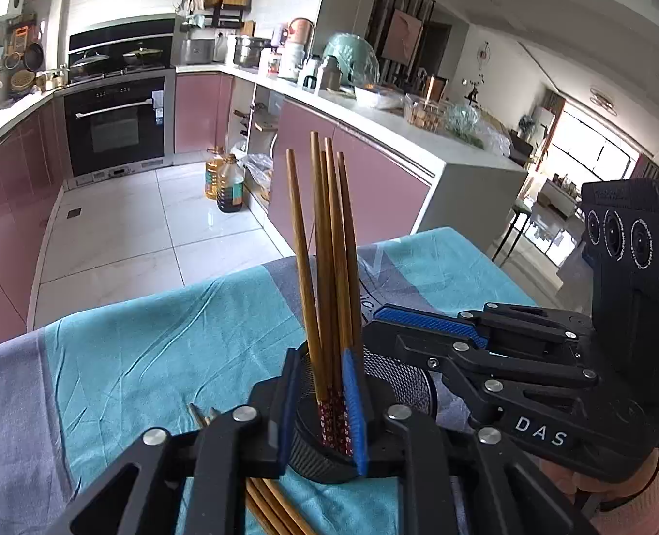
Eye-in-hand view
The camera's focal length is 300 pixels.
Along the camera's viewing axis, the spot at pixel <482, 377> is 9.8 centimetres out.
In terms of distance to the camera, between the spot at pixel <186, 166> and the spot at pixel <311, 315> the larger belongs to the spot at pixel <186, 166>.
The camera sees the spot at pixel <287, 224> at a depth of 134.3 centimetres.
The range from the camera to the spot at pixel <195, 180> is 188.6 centimetres.
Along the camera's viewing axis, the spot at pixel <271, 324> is 27.9 centimetres out.
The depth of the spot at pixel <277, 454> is 6.6 centimetres.
